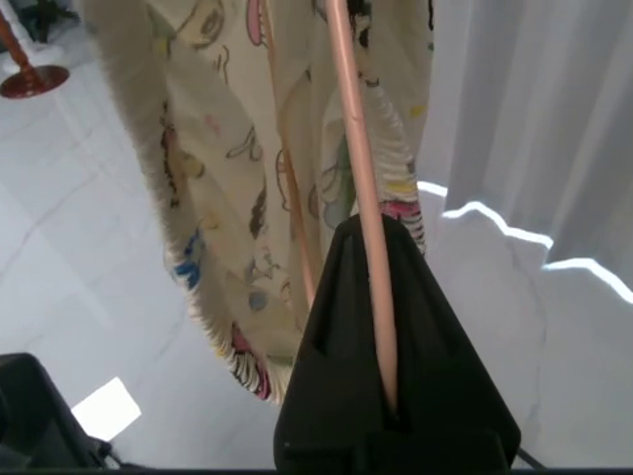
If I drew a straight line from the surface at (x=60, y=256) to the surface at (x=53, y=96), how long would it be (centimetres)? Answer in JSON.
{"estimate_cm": 124.6}
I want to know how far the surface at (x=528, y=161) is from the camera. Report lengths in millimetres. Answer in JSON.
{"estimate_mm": 1313}
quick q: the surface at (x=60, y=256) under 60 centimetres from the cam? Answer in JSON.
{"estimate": false}
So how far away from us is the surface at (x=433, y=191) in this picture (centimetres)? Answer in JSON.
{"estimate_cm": 162.9}
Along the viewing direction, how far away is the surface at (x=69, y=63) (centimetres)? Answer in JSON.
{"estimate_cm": 259.3}
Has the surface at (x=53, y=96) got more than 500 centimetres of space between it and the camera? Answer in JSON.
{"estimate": false}
